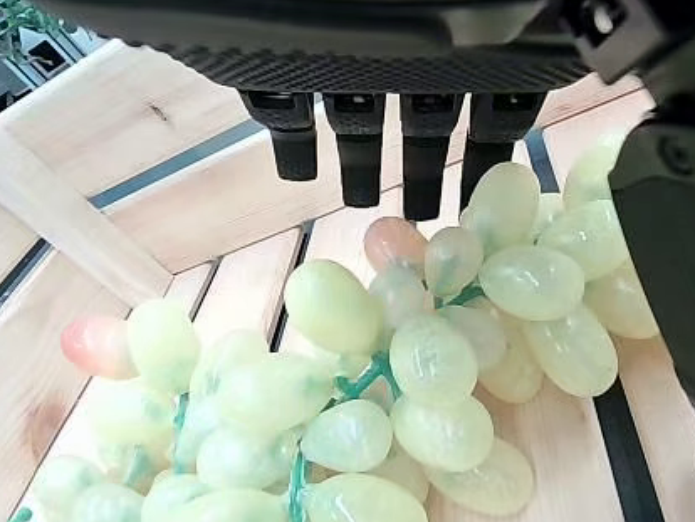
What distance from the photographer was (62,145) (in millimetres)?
290

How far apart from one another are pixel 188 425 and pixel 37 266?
20.6 centimetres

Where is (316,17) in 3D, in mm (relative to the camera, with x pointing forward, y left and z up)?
(54, 3, 26)

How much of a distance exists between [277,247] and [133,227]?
94 millimetres

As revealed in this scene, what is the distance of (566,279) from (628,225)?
5.4cm

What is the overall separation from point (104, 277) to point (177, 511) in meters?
0.236

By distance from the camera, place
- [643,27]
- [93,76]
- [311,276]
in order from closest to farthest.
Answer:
[643,27], [311,276], [93,76]

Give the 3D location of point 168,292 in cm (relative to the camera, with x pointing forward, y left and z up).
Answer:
(32.7, 11.0, -1.9)

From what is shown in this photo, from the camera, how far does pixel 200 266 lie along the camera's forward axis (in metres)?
0.328

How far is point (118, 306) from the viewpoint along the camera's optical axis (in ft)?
1.079

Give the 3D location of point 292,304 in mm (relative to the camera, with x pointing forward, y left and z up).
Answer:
(128, 13, -11)

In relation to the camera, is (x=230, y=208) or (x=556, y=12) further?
(x=230, y=208)

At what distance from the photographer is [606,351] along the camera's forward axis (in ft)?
0.393

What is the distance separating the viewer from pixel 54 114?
0.918 ft

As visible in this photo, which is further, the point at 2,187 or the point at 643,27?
the point at 2,187

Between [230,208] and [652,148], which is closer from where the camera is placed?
[652,148]

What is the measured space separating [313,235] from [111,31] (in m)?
0.227

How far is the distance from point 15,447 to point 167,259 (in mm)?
123

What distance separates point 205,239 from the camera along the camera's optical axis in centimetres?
31.6

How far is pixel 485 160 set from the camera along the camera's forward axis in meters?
0.140

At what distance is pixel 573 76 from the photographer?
75 millimetres

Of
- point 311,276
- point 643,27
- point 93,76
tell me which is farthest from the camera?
point 93,76

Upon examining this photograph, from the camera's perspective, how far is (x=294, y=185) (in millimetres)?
281
